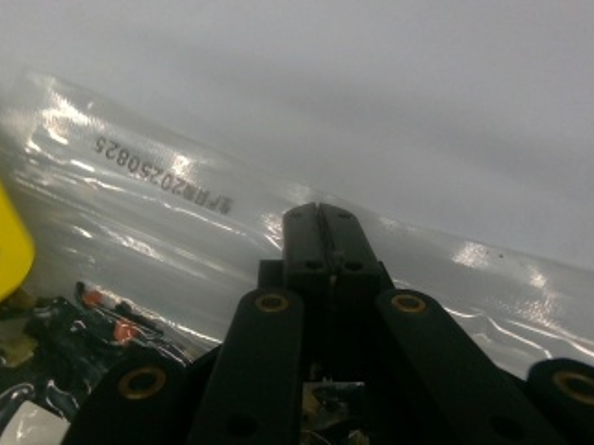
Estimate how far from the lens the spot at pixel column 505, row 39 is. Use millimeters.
139
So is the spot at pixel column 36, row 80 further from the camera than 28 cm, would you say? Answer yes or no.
No.
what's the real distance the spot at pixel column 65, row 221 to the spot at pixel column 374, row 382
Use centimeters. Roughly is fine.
8
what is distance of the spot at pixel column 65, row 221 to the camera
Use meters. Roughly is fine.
0.09
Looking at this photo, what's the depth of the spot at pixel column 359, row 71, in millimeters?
132
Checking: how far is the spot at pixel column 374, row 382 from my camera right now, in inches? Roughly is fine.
3
